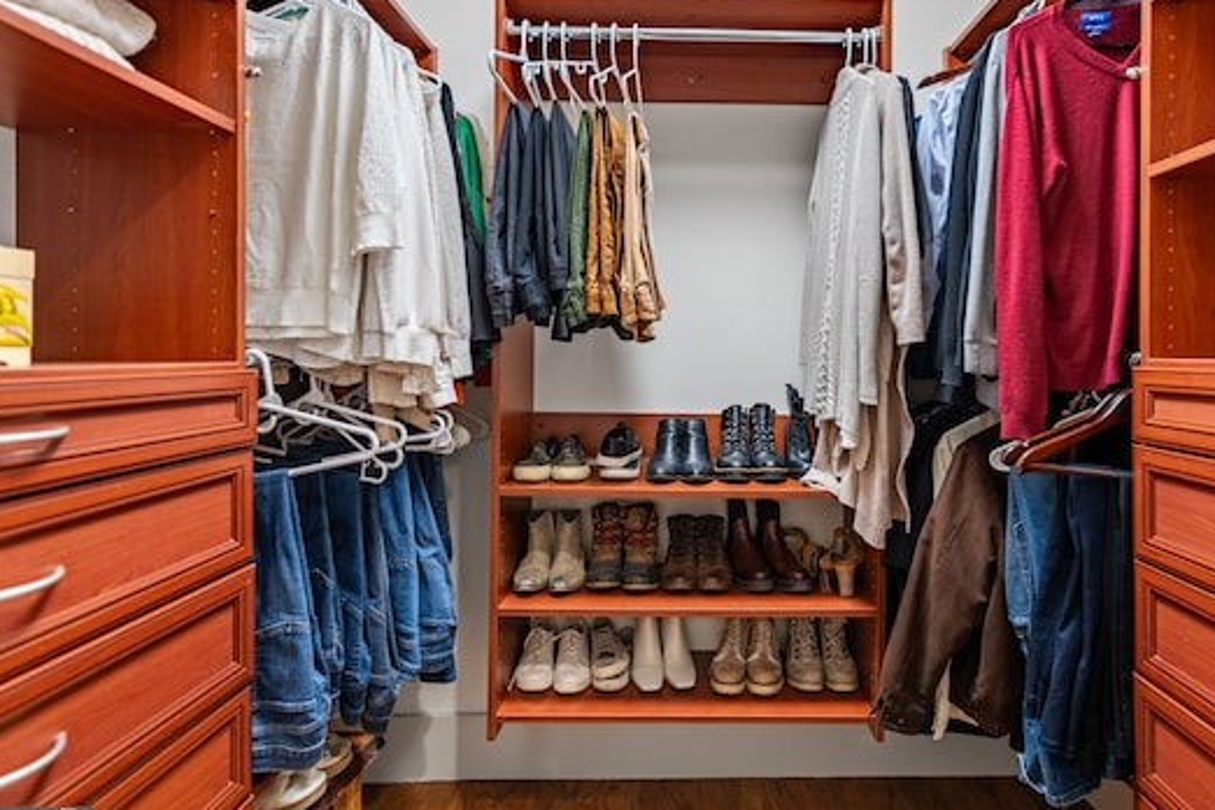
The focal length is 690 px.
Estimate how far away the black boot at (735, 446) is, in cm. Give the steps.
Edge pixels: (733, 404), (733, 480)
Actual size across the view ≈ 18.3 cm
Size in pixels = 480 - 404 = 76 px
Depth = focal length * actual size / size in pixels = 690 * 18.3 / 76 = 166.1 cm
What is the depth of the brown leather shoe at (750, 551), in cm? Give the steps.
Edge pixels: (736, 499), (755, 592)
Actual size across the view ≈ 23.5 cm
Size in pixels = sqrt((755 - 736)^2 + (592 - 499)^2) = 95 px
Depth = focal length * actual size / size in pixels = 690 * 23.5 / 95 = 170.7 cm
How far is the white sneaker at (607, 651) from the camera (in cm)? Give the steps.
Edge pixels: (609, 620), (609, 692)
Actual size across the view ≈ 17.2 cm
Size in pixels = 692 - 620 = 72 px
Depth = focal length * actual size / size in pixels = 690 * 17.2 / 72 = 164.8 cm
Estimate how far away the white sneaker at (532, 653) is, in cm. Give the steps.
Edge pixels: (540, 620), (531, 694)
Actual size across the view ≈ 17.8 cm
Size in pixels = sqrt((540 - 531)^2 + (694 - 620)^2) = 75 px
Depth = focal length * actual size / size in pixels = 690 * 17.8 / 75 = 163.8 cm
